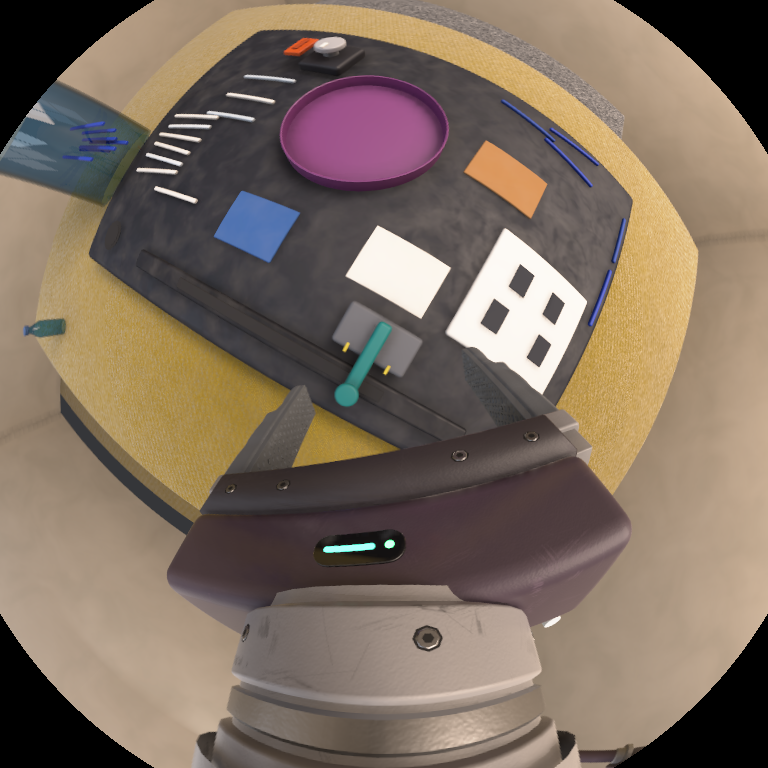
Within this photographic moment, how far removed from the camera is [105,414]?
38.6 cm

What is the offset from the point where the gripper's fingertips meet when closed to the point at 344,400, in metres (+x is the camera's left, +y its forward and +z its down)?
(0.047, 0.124, 0.020)

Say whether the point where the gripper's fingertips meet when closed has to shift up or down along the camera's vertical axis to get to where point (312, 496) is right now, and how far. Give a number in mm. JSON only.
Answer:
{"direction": "down", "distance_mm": 31}

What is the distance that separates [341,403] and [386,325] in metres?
0.104

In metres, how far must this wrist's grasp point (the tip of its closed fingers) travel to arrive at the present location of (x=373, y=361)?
0.130

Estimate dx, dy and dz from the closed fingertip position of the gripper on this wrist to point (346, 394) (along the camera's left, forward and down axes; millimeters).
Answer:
(44, 123, 13)

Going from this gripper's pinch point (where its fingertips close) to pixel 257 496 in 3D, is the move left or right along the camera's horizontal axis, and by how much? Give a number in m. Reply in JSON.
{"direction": "left", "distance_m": 0.038}

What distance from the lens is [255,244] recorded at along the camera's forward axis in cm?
29.9

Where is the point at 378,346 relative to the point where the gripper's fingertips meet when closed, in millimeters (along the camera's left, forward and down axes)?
(7, 121, -42)

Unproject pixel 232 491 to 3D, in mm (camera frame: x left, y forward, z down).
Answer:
(48, 72, 34)

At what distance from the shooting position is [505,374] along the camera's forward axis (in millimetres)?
124

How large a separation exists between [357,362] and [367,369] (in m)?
0.014

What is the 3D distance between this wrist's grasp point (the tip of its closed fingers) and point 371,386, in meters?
0.147

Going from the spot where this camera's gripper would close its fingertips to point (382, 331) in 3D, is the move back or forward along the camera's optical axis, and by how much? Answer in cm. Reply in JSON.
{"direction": "forward", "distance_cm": 11.7}

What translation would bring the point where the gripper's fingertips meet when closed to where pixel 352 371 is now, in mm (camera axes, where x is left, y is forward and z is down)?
(37, 127, -13)

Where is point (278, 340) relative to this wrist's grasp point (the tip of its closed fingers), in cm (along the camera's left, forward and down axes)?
(13.2, 12.9, -5.3)

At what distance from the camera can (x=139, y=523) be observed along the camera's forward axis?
1098 millimetres

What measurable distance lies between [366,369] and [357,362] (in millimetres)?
13

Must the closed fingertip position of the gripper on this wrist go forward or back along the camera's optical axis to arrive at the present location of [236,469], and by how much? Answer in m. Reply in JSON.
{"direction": "back", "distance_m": 0.084}

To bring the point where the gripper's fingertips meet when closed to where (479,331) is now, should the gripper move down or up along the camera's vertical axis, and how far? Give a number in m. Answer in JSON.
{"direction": "up", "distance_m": 0.067}
